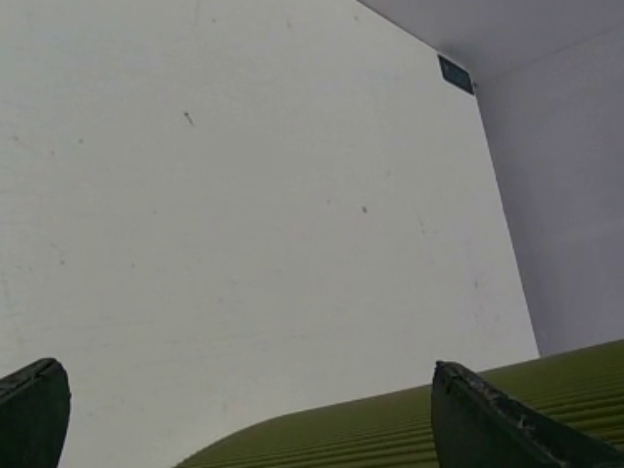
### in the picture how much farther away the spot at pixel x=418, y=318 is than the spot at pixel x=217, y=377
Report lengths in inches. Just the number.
9.1

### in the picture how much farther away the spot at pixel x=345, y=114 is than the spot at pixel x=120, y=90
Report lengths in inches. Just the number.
8.6

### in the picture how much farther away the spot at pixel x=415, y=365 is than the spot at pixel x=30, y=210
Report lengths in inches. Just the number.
10.7

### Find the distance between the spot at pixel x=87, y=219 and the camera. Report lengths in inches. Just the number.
12.7

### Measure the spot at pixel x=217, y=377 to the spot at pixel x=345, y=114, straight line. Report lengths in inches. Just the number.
11.7

